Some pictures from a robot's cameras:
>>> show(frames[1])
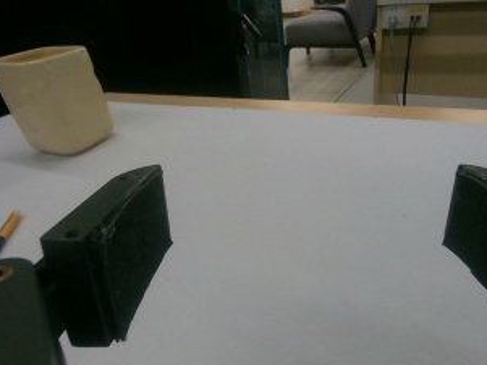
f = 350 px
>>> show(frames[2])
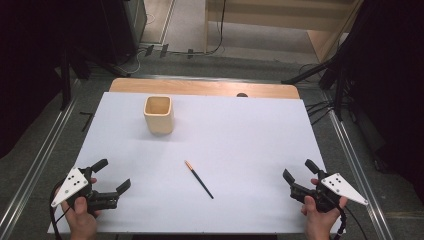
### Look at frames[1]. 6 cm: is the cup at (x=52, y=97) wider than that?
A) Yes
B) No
A

